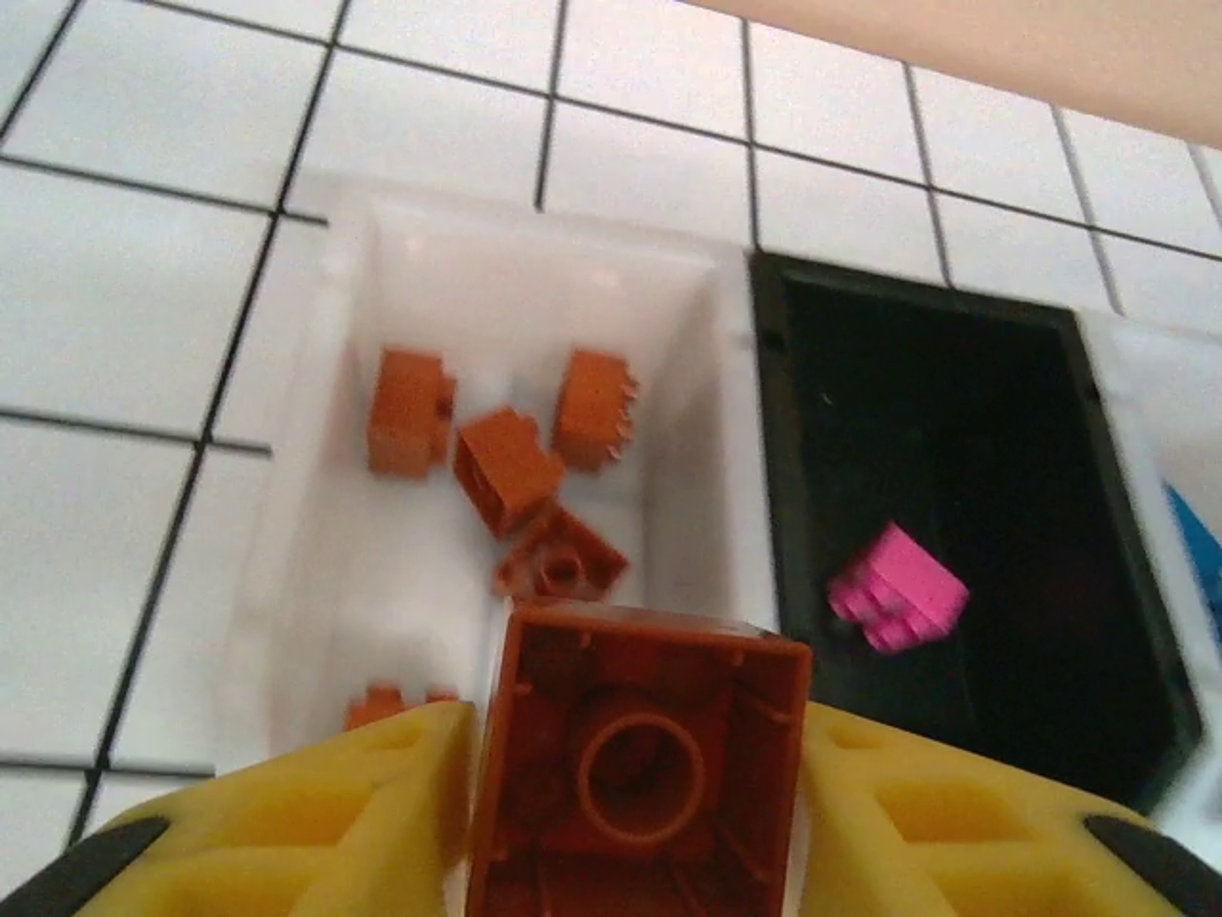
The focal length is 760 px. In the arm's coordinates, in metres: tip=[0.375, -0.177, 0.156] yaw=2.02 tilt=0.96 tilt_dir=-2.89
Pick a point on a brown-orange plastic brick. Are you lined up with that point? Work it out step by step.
Brown-orange plastic brick: at (634, 746)
Spot straight below the gripper: (618, 738)
Gap right in the image ≈ 0.000 m
Gap up in the image ≈ -0.001 m
Image right, in the arm's axes = (cos(yaw), sin(yaw)) = (cos(2.02), sin(2.02)) = (-0.434, 0.901)
Image up, in the arm's axes = (-sin(yaw), cos(yaw)) = (-0.901, -0.434)
Move = gap right × image right + gap up × image up = 0.000 × (-0.434, 0.901) + (-0.001) × (-0.901, -0.434) = (0.001, 0.000) m
Goal = tip + move = (0.375, -0.177) + (0.001, 0.000) = (0.376, -0.177) m
Length of the move = √(0.001² + 0.000²) = 0.001 m
Lined up (within 0.02 m)? 0.001 < 0.02, so yes
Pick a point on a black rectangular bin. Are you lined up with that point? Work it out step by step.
Black rectangular bin: at (955, 402)
Spot straight below the gripper: (618, 738)
Gap right in the image ≈ 0.163 m
Gap up in the image ≈ 0.139 m
Image right, in the arm's axes = (cos(yaw), sin(yaw)) = (cos(2.02), sin(2.02)) = (-0.434, 0.901)
Image up, in the arm's axes = (-sin(yaw), cos(yaw)) = (-0.901, -0.434)
Move = gap right × image right + gap up × image up = 0.163 × (-0.434, 0.901) + 0.139 × (-0.901, -0.434) = (-0.196, 0.087) m
Goal = tip + move = (0.375, -0.177) + (-0.196, 0.087) = (0.179, -0.090) m
Length of the move = √((-0.196)² + 0.087²) = 0.214 m
Lined up (within 0.02 m)? 0.214 ≥ 0.02, so no
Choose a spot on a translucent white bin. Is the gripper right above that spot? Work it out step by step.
Translucent white bin: at (361, 268)
Spot straight below the gripper: (618, 738)
Gap right in the image ≈ -0.051 m
Gap up in the image ≈ 0.128 m
Image right, in the arm's axes = (cos(yaw), sin(yaw)) = (cos(2.02), sin(2.02)) = (-0.434, 0.901)
Image up, in the arm's axes = (-sin(yaw), cos(yaw)) = (-0.901, -0.434)
Move = gap right × image right + gap up × image up = -0.051 × (-0.434, 0.901) + 0.128 × (-0.901, -0.434) = (-0.093, -0.102) m
Goal = tip + move = (0.375, -0.177) + (-0.093, -0.102) = (0.282, -0.279) m
Length of the move = √((-0.093)² + (-0.102)²) = 0.138 m
Lined up (within 0.02 m)? 0.138 ≥ 0.02, so no
